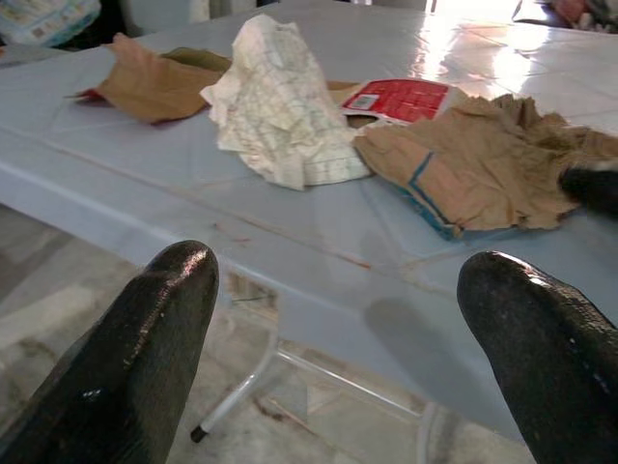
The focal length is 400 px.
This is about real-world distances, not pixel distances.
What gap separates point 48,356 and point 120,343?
3.697 feet

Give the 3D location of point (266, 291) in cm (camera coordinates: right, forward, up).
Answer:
(-2.1, 18.8, -2.9)

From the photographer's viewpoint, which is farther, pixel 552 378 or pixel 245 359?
pixel 245 359

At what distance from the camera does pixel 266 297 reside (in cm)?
19.0

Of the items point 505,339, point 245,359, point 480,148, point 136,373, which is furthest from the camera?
point 245,359

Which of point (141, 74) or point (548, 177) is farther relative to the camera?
point (141, 74)

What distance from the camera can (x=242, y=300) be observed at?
7.89 inches

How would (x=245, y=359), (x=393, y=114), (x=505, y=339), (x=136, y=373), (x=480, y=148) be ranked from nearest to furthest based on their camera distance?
(x=136, y=373), (x=505, y=339), (x=480, y=148), (x=393, y=114), (x=245, y=359)

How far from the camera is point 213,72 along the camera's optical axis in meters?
0.343

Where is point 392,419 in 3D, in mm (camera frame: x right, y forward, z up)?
(185, 886, -428)

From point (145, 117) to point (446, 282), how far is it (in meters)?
0.252

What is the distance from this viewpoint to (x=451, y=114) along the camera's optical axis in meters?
0.281

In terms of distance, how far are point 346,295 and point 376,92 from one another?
0.749 feet

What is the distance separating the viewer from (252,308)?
0.200 meters

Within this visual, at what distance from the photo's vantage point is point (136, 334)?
63 millimetres

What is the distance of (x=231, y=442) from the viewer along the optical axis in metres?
0.843

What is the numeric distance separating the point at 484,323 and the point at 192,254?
0.071m

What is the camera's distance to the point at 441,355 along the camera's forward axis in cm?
15.8

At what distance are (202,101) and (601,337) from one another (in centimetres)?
32.8

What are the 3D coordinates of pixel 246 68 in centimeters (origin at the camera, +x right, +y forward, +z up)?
(-4.8, 29.5, 12.2)

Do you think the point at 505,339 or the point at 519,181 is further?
the point at 519,181

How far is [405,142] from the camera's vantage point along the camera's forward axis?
24.3cm

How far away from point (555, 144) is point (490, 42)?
0.418m
